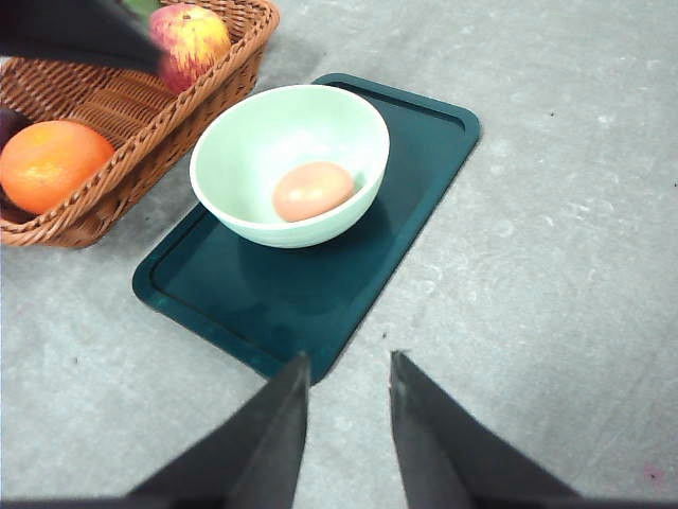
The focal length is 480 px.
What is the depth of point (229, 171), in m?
0.34
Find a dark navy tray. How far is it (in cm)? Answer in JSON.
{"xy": [267, 304], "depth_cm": 32.4}
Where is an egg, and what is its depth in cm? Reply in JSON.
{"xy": [316, 186], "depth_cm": 31.9}
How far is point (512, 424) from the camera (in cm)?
26.9
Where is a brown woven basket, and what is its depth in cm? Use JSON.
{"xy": [152, 124], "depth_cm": 35.2}
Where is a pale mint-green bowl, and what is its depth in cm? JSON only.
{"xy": [283, 127], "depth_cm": 35.6}
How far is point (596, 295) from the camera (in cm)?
30.6
